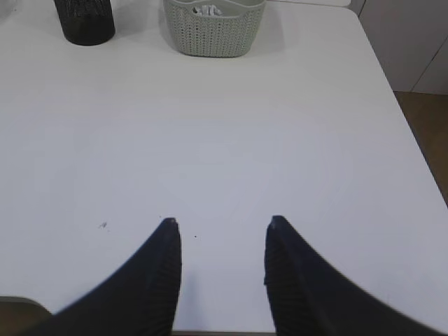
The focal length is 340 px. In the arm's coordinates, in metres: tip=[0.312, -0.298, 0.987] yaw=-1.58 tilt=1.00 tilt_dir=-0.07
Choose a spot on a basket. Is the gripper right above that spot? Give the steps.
Basket: at (226, 34)
Spot straight below the gripper: (193, 318)
Offset right in the picture ≈ 0.036 m
Offset up in the picture ≈ 0.379 m
Picture right, in the arm's axes = (cos(yaw), sin(yaw)) = (cos(-1.58), sin(-1.58)) = (-0.009, -1.000)
Picture up, in the arm's axes = (-sin(yaw), cos(yaw)) = (1.000, -0.009)
Move = offset right · picture right + offset up · picture up = 0.036 · (-0.009, -1.000) + 0.379 · (1.000, -0.009) = (0.379, -0.039) m
New position = tip + move = (0.312, -0.298) + (0.379, -0.039) = (0.691, -0.337) m
Distance to move = √(0.379² + (-0.039)²) = 0.381 m
Lined up (within 0.02 m)? 0.381 ≥ 0.02, so no
